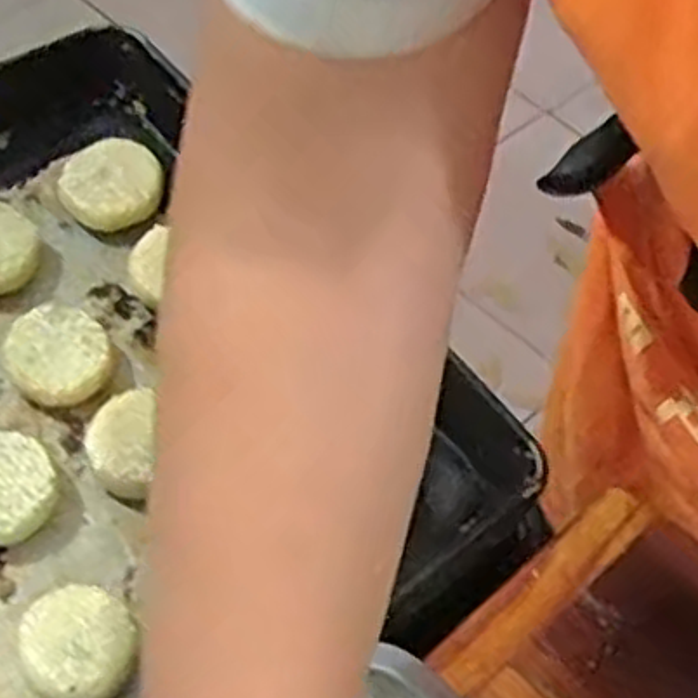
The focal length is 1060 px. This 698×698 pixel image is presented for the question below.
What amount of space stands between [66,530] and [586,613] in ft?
0.88

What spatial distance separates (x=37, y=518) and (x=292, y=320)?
290 millimetres

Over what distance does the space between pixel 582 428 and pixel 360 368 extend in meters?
0.32

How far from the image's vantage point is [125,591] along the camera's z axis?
1.743 feet

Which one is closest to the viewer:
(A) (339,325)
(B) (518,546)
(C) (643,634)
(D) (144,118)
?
(A) (339,325)

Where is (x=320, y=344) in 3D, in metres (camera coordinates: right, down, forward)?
(-0.008, -0.001, 0.297)

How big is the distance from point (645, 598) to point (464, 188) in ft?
1.04

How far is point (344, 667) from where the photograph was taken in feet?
0.99

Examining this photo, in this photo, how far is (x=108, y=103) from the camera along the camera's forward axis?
694 mm

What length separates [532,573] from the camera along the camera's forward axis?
1.762ft

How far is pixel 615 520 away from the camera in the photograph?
0.56 m

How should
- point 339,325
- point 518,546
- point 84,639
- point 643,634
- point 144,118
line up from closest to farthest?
point 339,325
point 84,639
point 643,634
point 518,546
point 144,118

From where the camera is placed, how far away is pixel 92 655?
0.48 m

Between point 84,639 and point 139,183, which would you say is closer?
point 84,639

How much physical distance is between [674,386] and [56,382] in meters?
0.32

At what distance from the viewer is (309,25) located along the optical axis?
0.25 meters

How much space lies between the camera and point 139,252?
0.62 meters

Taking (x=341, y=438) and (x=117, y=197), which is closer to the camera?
(x=341, y=438)

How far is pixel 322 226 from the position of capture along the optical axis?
11.34 inches

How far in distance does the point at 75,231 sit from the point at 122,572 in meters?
0.22

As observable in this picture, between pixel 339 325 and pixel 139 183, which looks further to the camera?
pixel 139 183

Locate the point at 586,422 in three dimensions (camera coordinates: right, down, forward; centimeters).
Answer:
(13.1, 4.1, 58.9)

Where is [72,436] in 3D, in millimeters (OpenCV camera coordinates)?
(-152, 48, 582)
